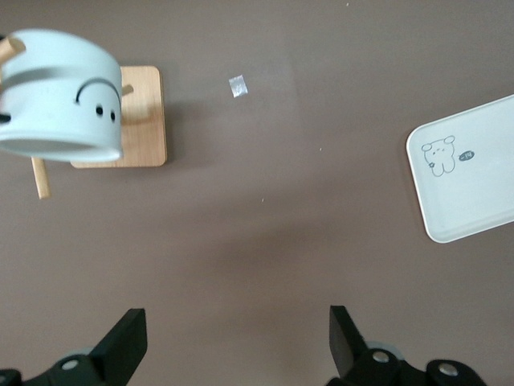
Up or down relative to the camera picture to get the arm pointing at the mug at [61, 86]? Up
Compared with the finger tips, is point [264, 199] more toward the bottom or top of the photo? Top
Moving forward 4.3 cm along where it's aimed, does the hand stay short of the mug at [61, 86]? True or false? True
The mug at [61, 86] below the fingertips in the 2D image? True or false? False
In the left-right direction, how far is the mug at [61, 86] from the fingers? Left by 13.6 cm
